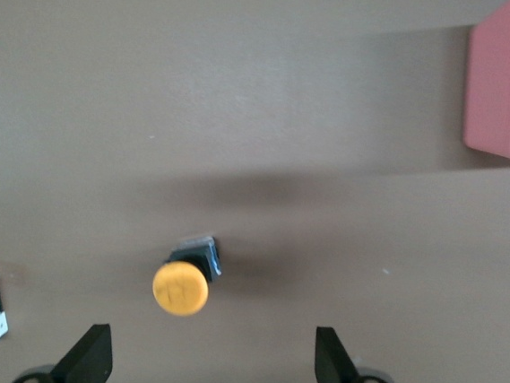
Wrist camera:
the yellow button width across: 3.9 cm
